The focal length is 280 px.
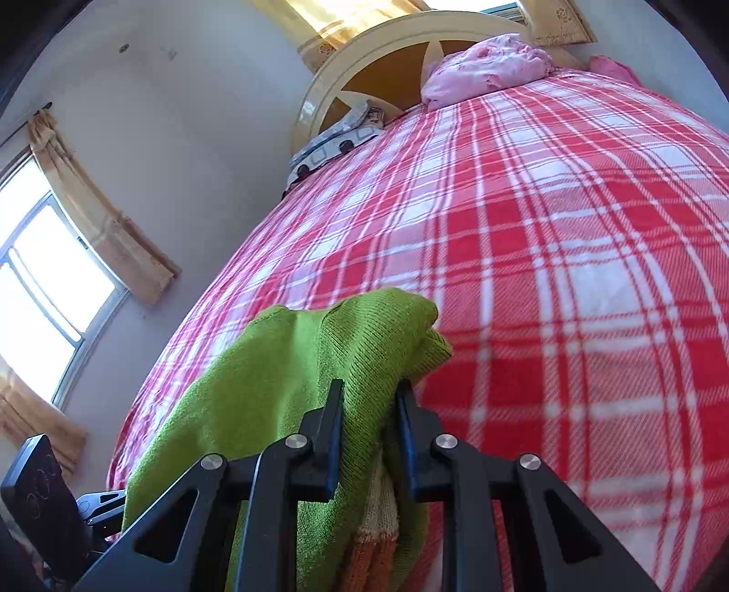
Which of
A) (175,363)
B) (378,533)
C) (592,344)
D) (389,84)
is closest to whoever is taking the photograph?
(378,533)

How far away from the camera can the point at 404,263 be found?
25.9 cm

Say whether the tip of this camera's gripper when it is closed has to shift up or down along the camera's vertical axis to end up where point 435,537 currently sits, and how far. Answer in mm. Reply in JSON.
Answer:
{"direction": "down", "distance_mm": 69}

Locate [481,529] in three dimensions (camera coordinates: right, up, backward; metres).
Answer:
(0.026, -0.049, -0.045)

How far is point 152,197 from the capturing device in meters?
1.30

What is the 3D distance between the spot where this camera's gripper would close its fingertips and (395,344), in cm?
2.5

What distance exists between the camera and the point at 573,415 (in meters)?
0.10

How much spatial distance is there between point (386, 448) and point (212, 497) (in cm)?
7.1

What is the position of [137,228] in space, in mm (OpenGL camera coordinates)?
(-1336, 493, -1160)

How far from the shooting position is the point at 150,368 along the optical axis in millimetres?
1251

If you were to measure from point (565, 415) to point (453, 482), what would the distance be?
8.2cm

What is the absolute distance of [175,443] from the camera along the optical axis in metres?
0.14

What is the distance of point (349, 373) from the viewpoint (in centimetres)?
12.2

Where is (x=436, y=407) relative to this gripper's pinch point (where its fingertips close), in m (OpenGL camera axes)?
(0.039, -0.018, -0.022)

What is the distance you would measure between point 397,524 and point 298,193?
113.6 cm

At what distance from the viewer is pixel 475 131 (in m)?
0.41

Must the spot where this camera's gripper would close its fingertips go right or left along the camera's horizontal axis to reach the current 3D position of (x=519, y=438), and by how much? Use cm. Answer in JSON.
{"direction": "right", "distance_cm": 7.2}

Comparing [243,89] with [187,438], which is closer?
[187,438]

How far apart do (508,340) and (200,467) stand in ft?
0.53

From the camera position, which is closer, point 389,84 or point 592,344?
point 592,344

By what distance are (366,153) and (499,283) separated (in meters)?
0.84

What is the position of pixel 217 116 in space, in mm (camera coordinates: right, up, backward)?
(-1103, 1453, -1459)

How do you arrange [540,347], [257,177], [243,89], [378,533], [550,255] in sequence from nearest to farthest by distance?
[378,533], [540,347], [550,255], [243,89], [257,177]

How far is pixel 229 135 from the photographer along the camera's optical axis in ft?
5.18

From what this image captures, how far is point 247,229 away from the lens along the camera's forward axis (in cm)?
186.6

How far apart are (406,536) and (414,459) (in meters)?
0.05
